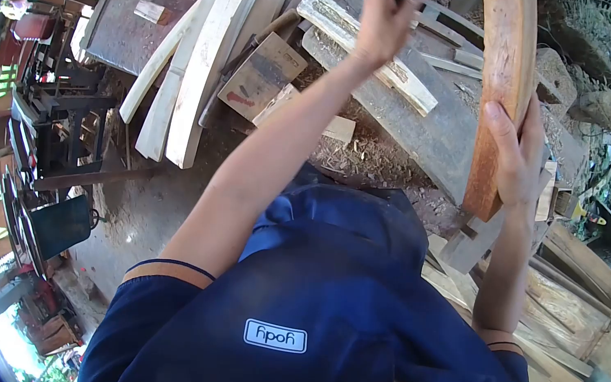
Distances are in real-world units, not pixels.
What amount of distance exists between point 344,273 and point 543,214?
2.281 ft

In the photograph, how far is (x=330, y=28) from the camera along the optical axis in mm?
381

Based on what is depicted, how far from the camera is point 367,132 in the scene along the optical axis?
1.857ft

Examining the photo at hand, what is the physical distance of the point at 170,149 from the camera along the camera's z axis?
2.137ft

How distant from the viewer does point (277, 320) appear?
0.462ft

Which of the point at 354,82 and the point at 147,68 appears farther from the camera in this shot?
the point at 147,68

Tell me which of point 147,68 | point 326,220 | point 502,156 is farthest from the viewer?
point 147,68

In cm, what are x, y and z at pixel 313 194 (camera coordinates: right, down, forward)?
(1.2, 0.5, 37.3)

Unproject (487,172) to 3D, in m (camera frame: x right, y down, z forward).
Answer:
(0.182, -0.018, 0.205)

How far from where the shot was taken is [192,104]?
1.883ft

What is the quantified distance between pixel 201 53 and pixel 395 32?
514 millimetres

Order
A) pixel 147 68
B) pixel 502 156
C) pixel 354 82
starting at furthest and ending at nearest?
1. pixel 147 68
2. pixel 354 82
3. pixel 502 156

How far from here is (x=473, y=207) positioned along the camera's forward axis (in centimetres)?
24.0

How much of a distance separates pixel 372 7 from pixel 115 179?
78.09 inches

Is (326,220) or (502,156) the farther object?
(326,220)

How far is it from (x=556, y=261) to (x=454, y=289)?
2.012ft

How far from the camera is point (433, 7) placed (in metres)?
0.499

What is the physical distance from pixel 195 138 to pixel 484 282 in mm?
695

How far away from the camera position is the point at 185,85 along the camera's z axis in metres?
0.577

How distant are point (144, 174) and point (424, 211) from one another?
1.665m

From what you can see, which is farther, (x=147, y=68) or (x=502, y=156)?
(x=147, y=68)

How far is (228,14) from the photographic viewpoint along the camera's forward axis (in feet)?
1.526

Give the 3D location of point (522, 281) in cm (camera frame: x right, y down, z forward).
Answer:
(25.5, 11.4, 20.4)
